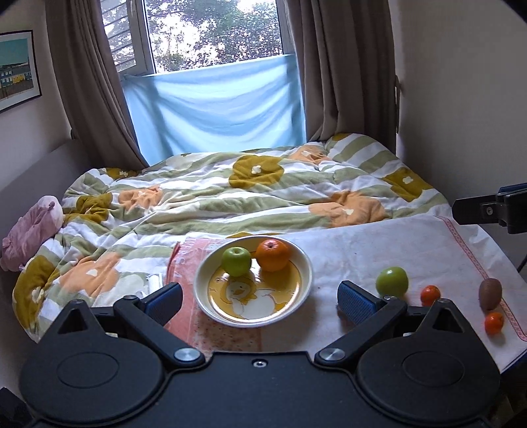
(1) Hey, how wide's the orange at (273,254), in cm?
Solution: 6 cm
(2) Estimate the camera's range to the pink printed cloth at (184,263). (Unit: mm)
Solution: 482 mm
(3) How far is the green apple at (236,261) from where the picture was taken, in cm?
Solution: 41 cm
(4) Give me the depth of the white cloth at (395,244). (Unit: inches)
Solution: 18 in
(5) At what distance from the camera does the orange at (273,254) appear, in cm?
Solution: 41 cm
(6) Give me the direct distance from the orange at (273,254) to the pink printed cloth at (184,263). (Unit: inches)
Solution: 8 in
